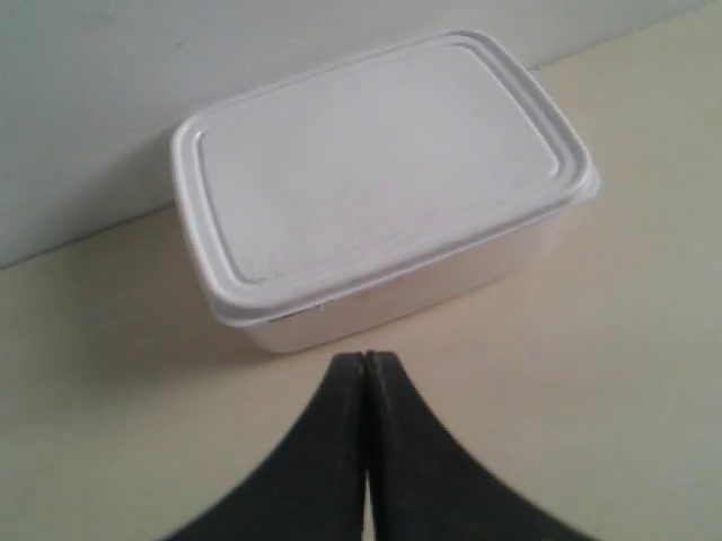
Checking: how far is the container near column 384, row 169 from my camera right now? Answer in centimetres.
Around 25.6 centimetres.
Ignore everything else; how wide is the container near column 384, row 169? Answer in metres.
Around 0.180 metres.
